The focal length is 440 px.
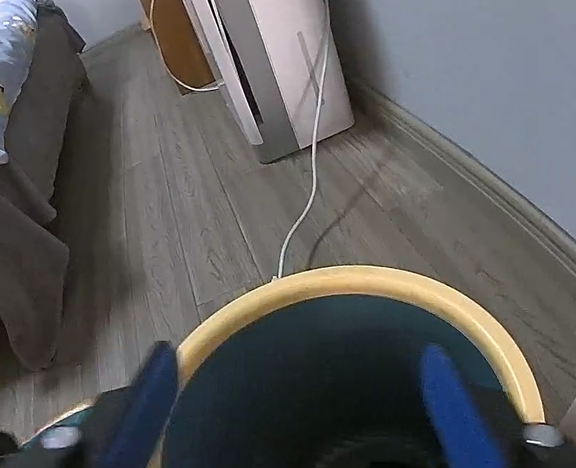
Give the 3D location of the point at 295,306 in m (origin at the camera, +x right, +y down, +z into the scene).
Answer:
(0.005, 0.055, 0.337)

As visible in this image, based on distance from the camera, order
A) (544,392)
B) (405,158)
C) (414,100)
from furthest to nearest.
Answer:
(405,158), (414,100), (544,392)

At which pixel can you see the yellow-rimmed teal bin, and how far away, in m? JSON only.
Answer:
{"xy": [513, 367], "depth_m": 0.233}

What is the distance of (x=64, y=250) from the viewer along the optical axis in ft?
2.693

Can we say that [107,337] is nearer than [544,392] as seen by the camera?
No

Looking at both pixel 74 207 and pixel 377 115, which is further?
pixel 74 207

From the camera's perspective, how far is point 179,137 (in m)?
1.222

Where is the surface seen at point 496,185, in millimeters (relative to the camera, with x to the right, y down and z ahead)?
(321, -76, 627)

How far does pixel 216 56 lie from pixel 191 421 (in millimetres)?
709

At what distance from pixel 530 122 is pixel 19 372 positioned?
3.194ft

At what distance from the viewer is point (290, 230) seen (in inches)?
31.29

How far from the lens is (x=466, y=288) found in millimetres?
593

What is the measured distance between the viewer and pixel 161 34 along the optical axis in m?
1.322

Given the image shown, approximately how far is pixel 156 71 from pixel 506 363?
191.8 centimetres

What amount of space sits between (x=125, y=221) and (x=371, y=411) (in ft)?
2.476

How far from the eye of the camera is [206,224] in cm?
88.2

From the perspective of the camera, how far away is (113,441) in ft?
0.271

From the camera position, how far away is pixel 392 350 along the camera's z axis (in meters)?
0.353
